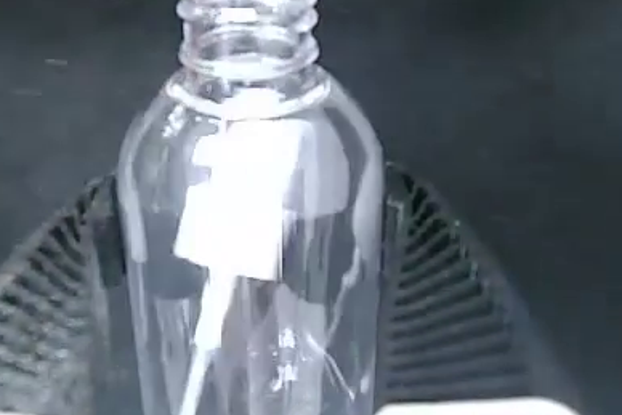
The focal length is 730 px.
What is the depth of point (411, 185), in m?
0.125
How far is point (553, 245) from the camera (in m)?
0.157
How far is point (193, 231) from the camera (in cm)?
10.9
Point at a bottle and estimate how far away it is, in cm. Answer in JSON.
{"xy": [249, 178], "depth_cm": 10.8}
